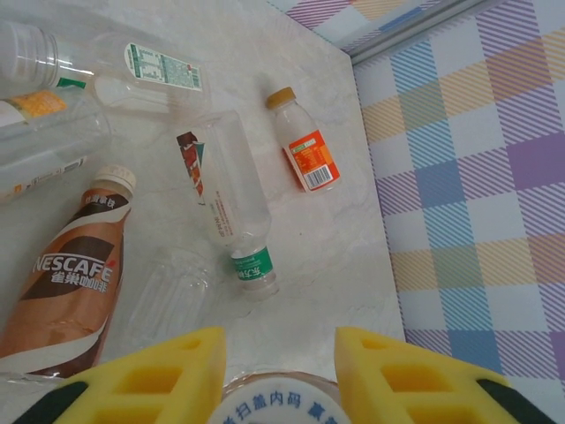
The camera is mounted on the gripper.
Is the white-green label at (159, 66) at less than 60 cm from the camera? yes
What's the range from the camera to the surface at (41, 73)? approx. 24.5 cm
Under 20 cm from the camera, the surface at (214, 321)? no
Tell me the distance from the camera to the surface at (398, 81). approx. 77.4 cm
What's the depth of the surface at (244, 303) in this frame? approx. 40.7 cm
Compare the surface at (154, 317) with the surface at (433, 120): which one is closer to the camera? the surface at (154, 317)
